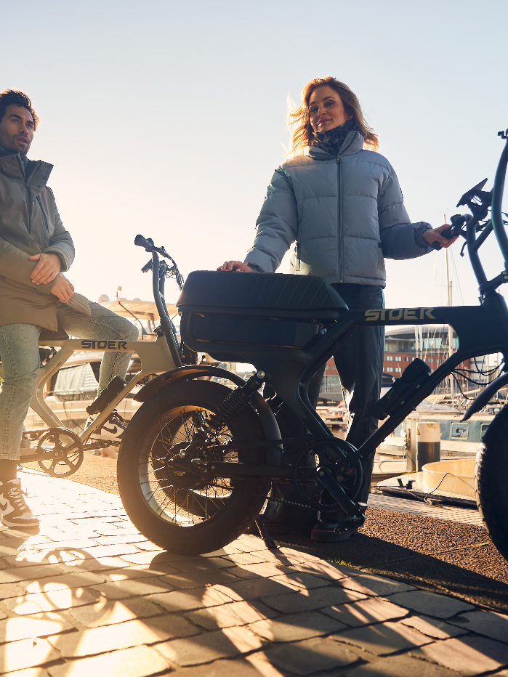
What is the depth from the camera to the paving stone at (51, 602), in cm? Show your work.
Edge pixels: (6, 607), (98, 594)
Real size across the line of sight ≈ 29.7 cm
Apparent size = sqrt((98 - 6)^2 + (607 - 594)^2) = 93 px
Focal length ≈ 650 px
Distance from the camera = focal length * real size / apparent size = 650 * 29.7 / 93 = 207.6 cm
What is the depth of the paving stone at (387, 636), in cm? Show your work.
Edge pixels: (330, 636), (431, 641)
Real size across the line of sight ≈ 27.5 cm
Apparent size = sqrt((431 - 330)^2 + (641 - 636)^2) = 101 px
Distance from the camera = focal length * real size / apparent size = 650 * 27.5 / 101 = 177.0 cm
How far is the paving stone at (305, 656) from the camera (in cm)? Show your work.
Edge pixels: (264, 651), (358, 657)
Real size across the line of sight ≈ 23.9 cm
Apparent size = sqrt((358 - 264)^2 + (657 - 651)^2) = 94 px
Distance from the camera = focal length * real size / apparent size = 650 * 23.9 / 94 = 165.3 cm
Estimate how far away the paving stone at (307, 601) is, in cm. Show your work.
Edge pixels: (270, 606), (357, 592)
Real size across the line of sight ≈ 29.1 cm
Apparent size = sqrt((357 - 270)^2 + (606 - 592)^2) = 88 px
Distance from the camera = focal length * real size / apparent size = 650 * 29.1 / 88 = 214.9 cm
